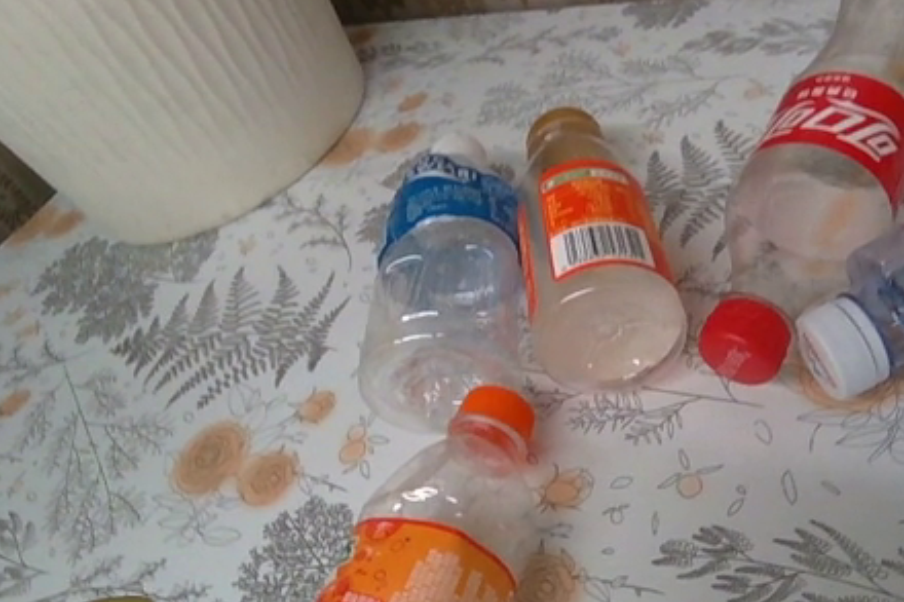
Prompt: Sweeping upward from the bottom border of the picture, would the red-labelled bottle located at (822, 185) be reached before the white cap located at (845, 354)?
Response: No.

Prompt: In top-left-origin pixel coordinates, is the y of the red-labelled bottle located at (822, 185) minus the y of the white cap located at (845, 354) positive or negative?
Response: Negative.

